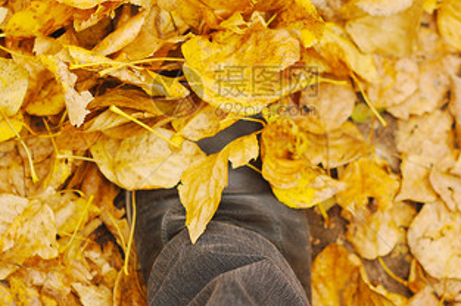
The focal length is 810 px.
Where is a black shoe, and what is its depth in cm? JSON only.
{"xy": [231, 209], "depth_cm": 47.3}
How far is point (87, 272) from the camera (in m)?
0.478
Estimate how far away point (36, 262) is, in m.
0.470
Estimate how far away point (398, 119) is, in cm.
52.1
